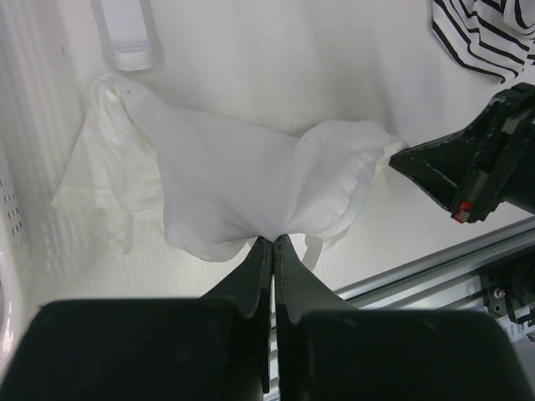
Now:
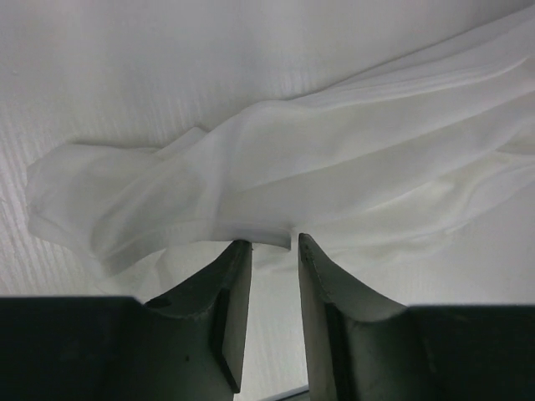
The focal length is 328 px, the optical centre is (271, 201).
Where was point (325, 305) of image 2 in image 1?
on the gripper
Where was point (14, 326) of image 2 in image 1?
on the gripper
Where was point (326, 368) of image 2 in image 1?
on the gripper
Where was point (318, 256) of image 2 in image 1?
on the gripper
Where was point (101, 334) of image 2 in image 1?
on the gripper
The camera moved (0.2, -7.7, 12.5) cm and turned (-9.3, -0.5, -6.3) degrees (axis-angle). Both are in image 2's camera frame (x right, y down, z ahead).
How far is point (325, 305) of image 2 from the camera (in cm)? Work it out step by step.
Same point in image 1: it moves with the camera, so can't triangulate
Estimated depth: about 7.2 cm
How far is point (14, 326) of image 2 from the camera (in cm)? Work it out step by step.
Same point in image 1: it moves with the camera, so can't triangulate
Estimated depth: about 3.3 cm
